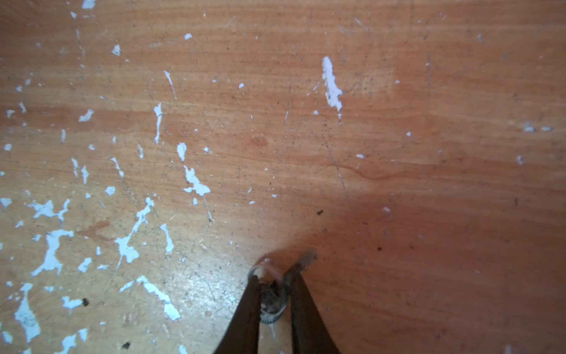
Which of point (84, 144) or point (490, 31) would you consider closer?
point (490, 31)

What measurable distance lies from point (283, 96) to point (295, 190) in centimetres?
4.9

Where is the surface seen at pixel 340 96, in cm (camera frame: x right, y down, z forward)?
(3.4, -3.7, 10.5)

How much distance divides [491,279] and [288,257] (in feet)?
0.297

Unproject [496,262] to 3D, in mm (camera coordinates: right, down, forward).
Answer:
(98, 38, 88)

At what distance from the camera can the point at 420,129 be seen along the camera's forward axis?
0.320ft

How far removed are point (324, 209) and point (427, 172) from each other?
5.2 centimetres

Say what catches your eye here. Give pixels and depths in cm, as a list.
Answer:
- key (271,301): 9.9 cm

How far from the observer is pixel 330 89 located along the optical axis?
106mm

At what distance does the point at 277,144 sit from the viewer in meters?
0.108

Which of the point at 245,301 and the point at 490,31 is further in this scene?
the point at 490,31

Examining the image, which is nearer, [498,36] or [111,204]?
[498,36]

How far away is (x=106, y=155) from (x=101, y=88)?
0.137 ft

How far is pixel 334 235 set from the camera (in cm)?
9.9

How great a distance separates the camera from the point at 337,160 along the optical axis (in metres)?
0.102

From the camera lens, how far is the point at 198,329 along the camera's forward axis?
0.347ft

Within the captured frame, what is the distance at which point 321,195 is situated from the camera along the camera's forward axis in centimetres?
10.2

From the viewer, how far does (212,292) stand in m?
0.106
